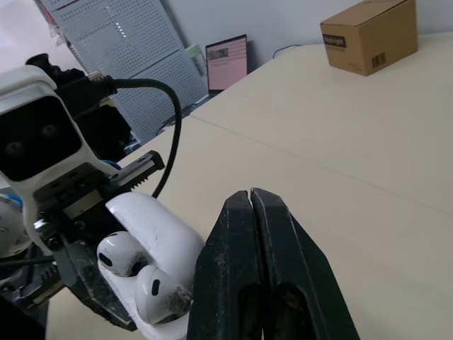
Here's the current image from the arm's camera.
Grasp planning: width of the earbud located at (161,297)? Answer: 0.7 in
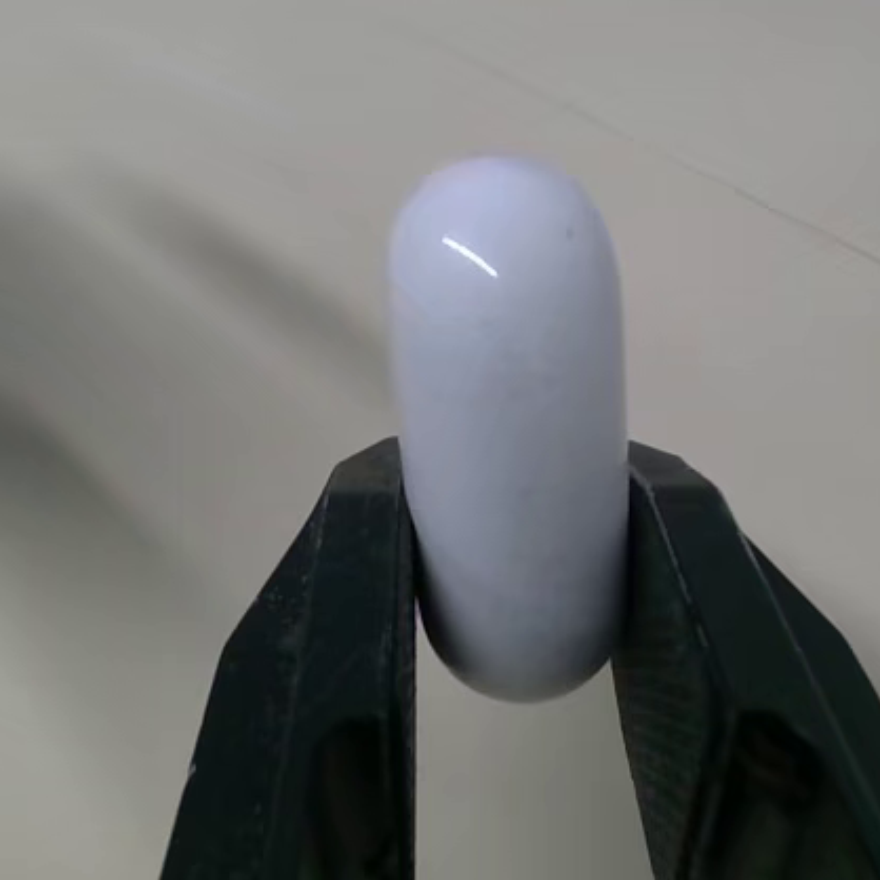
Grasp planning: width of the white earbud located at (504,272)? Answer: 0.8 in
